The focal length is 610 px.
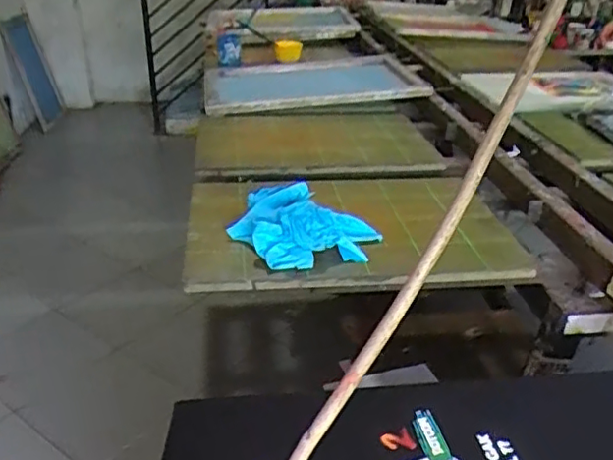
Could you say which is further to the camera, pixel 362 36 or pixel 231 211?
pixel 362 36

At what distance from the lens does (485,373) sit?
6.793 feet

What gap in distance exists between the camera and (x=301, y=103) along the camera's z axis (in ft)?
5.731

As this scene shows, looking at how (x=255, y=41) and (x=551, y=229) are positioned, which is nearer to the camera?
(x=551, y=229)

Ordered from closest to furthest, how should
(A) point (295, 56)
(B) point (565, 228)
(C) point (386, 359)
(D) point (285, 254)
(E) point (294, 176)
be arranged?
(D) point (285, 254) < (B) point (565, 228) < (E) point (294, 176) < (C) point (386, 359) < (A) point (295, 56)

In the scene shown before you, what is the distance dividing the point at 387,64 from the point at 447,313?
0.856 m

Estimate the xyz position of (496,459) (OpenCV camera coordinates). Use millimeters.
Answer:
(207, 250, 666)

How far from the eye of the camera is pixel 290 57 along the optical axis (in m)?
2.217

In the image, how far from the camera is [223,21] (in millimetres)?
2293

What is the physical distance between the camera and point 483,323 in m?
1.963

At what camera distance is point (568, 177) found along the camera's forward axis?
1.266m

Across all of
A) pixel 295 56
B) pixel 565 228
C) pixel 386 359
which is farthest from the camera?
pixel 295 56

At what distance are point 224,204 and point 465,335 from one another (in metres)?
1.075

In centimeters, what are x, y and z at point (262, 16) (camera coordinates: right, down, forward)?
(-16.1, -78.6, 225.0)

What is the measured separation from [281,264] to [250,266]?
2.52 inches

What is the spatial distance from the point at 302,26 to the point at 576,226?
1.559 m

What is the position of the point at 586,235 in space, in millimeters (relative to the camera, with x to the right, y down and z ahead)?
(489, 9, 1067)

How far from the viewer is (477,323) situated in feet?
6.415

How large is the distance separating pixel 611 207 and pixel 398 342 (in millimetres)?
854

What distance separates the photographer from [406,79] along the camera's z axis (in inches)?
81.31

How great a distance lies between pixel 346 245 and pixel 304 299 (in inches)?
48.50

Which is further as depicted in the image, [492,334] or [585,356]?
[492,334]

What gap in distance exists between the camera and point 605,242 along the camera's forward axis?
3.447ft
